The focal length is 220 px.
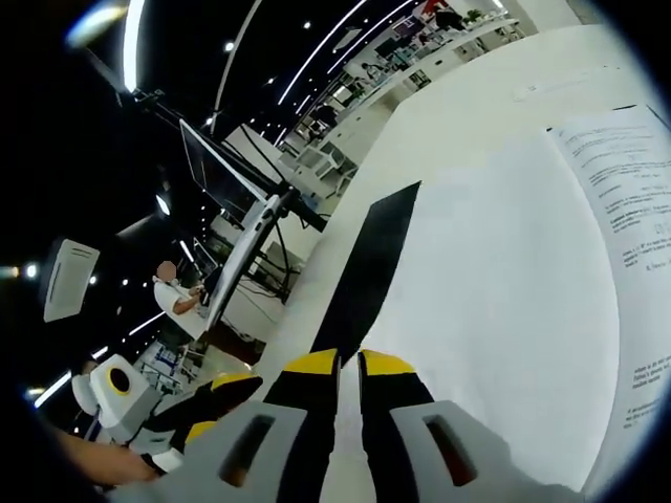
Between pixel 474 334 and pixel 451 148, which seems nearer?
pixel 474 334

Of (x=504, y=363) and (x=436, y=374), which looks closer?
(x=504, y=363)

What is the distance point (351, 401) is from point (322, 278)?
220 millimetres

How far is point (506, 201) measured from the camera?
14.7 cm

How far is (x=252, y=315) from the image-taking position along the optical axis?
5.546ft

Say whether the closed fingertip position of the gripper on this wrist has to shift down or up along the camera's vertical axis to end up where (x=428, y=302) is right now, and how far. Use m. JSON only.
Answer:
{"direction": "up", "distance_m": 0.024}

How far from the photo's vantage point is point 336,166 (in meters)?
2.839

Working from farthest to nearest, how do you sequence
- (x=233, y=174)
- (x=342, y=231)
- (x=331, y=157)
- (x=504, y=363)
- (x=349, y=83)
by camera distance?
(x=349, y=83)
(x=331, y=157)
(x=342, y=231)
(x=233, y=174)
(x=504, y=363)

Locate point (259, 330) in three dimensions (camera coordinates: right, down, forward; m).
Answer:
(-0.723, 0.638, 1.721)

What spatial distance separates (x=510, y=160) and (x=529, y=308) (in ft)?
0.511

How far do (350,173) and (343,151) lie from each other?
0.471 m

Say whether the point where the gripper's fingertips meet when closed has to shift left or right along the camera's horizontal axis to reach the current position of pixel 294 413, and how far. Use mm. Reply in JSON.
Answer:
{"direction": "left", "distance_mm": 18}

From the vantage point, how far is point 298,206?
538 millimetres

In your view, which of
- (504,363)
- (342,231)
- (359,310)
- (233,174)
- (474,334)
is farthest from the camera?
(342,231)

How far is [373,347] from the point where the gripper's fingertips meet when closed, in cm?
6.6

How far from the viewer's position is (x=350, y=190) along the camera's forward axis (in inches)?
20.51

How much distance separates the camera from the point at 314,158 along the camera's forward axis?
2948mm

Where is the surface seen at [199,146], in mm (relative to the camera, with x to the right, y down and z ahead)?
(-261, -199, 300)

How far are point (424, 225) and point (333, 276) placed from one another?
0.511 ft

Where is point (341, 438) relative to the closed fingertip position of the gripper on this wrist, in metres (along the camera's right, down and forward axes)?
(-0.006, 0.093, 0.015)

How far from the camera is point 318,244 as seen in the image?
0.470m

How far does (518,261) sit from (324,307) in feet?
0.793

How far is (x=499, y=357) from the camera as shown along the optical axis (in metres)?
0.094

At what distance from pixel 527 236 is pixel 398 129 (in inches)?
21.42

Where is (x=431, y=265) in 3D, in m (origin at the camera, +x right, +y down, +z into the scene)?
(0.078, 0.009, 0.188)

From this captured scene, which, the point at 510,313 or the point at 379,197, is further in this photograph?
the point at 379,197

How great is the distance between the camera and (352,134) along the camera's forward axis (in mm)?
2301
